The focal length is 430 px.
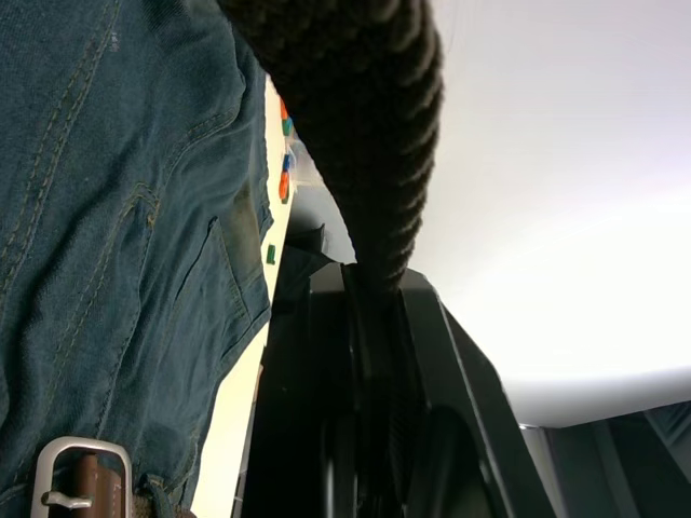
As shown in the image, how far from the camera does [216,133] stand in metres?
0.292

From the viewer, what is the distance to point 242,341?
0.450 metres

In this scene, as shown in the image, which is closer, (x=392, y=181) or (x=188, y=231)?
(x=392, y=181)

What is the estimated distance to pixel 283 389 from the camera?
0.061 metres

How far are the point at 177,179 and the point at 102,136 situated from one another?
76mm

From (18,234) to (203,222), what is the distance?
0.160 m

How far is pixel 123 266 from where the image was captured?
204 mm

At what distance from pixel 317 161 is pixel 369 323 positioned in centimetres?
2.7

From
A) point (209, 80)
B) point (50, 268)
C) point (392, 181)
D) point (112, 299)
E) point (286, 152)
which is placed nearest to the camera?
point (392, 181)

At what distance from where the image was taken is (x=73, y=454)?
16.7 cm

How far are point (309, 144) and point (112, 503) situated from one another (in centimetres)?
19.4

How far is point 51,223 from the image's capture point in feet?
0.510

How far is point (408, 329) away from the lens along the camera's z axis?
0.215 feet

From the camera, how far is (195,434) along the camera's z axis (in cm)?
34.4

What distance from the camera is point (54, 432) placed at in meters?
0.164

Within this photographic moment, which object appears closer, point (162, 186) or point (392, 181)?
point (392, 181)

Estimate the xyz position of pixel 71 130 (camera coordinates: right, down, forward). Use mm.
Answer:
(-103, -50, 160)

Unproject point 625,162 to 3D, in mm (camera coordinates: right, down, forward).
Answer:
(568, -199, 842)

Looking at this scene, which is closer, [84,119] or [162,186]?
[84,119]

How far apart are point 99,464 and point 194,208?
0.526 ft

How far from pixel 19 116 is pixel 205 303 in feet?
0.708

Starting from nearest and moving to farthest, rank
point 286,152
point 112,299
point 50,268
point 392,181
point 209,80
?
point 392,181 → point 50,268 → point 112,299 → point 209,80 → point 286,152

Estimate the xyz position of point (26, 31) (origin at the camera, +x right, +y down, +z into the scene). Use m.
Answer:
(-0.102, -0.074, 0.136)
